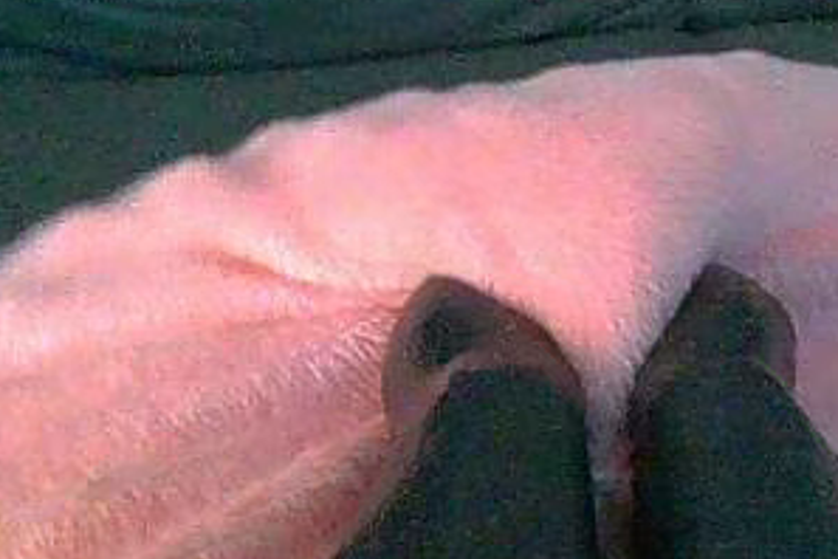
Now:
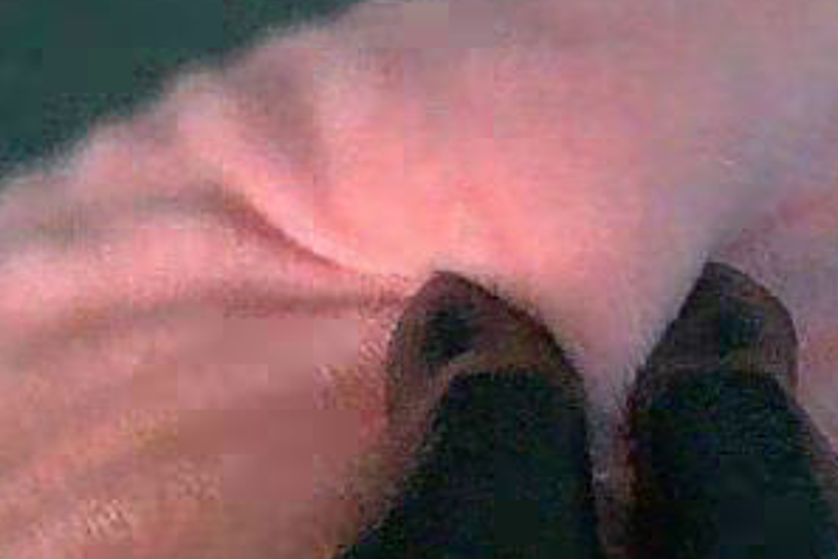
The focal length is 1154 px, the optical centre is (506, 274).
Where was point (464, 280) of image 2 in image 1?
moved
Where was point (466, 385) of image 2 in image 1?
on the gripper
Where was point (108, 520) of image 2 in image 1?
moved
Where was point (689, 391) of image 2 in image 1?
on the gripper
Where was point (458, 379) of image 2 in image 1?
on the gripper
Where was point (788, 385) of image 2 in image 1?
on the gripper
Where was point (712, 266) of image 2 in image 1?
on the gripper
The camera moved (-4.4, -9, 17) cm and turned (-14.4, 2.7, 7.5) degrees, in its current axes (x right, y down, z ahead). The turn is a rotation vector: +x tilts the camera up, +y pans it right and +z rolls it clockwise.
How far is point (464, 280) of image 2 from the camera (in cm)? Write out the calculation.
Match in image 1: it moved, so can't triangulate
Estimated depth: about 9.7 cm
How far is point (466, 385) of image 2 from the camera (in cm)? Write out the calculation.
Match in image 1: it moves with the camera, so can't triangulate
Estimated depth: about 7.7 cm
